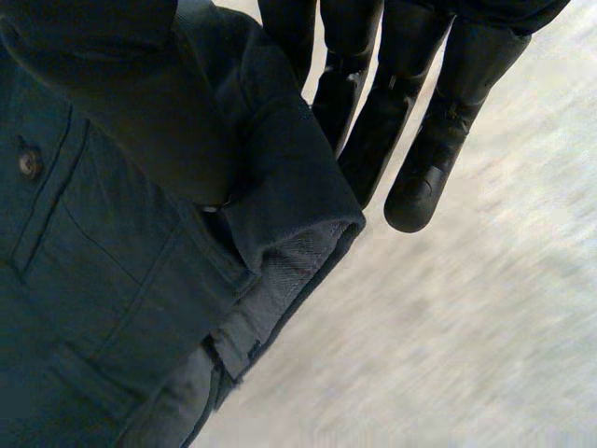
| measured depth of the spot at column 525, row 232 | 49.9 cm |
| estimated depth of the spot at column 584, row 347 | 45.2 cm |
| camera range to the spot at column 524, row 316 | 47.4 cm |
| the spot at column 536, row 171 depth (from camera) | 51.7 cm |
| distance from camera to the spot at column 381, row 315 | 51.4 cm |
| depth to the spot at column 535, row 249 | 49.2 cm |
